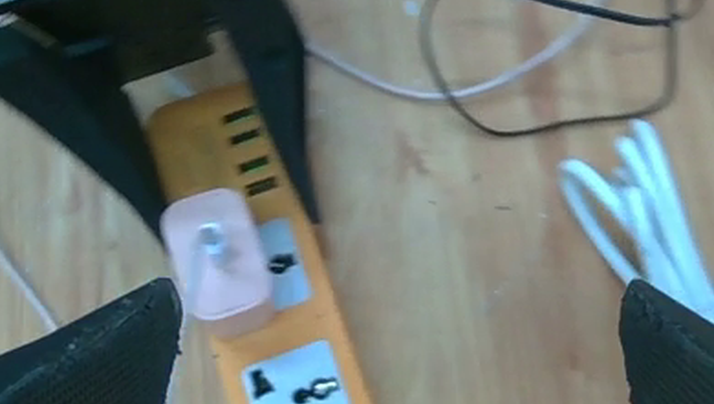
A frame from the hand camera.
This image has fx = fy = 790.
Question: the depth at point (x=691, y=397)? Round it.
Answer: The camera is 11 centimeters from point (x=691, y=397).

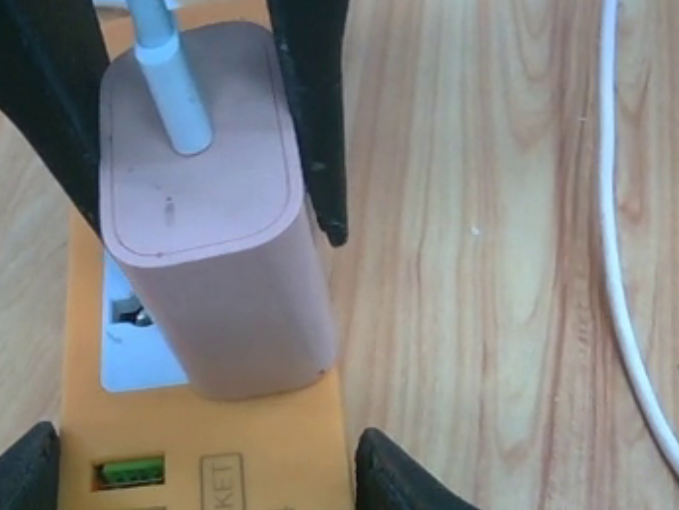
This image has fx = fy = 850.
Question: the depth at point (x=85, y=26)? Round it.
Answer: The camera is 12 centimeters from point (x=85, y=26).

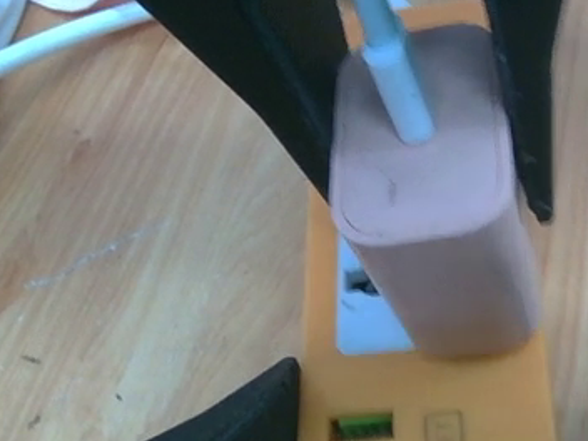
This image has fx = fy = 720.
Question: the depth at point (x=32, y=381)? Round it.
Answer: The camera is 21 centimeters from point (x=32, y=381).

